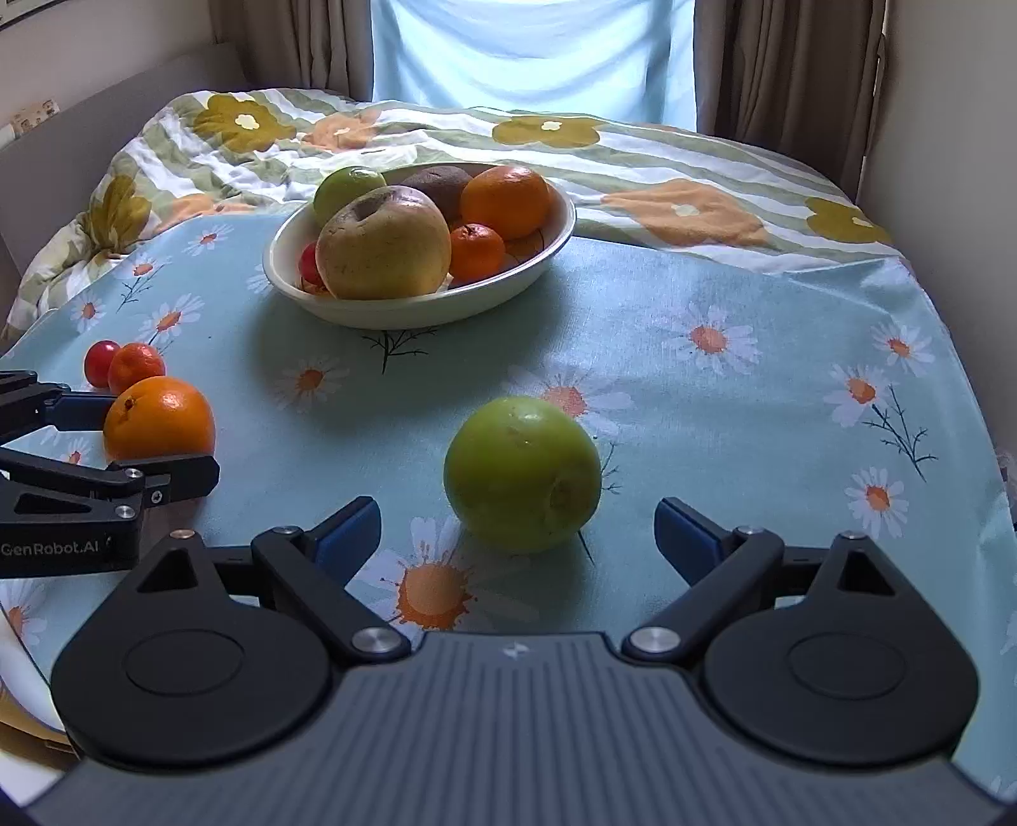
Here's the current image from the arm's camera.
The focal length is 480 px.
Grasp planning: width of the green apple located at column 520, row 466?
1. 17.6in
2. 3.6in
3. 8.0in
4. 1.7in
4.

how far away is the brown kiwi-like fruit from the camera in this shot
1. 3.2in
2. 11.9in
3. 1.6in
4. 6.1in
2.

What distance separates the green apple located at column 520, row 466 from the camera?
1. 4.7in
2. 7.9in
1.

